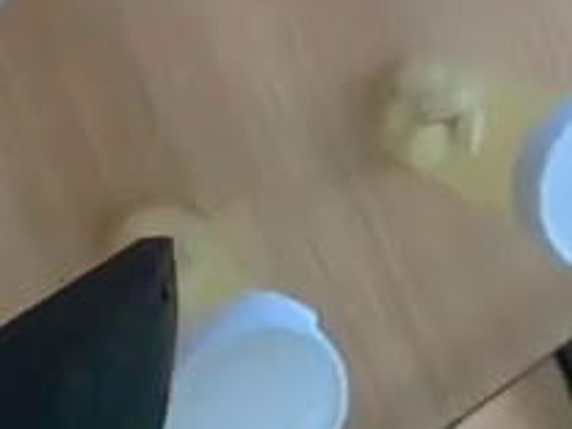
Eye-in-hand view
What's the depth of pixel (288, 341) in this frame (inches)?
4.7 inches
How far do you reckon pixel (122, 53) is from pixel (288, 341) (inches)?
2.7 inches
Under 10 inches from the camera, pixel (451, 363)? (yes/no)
Yes
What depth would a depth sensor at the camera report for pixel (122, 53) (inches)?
6.3 inches
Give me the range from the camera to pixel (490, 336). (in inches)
8.2 inches
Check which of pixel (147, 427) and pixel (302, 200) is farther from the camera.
Pixel (302, 200)
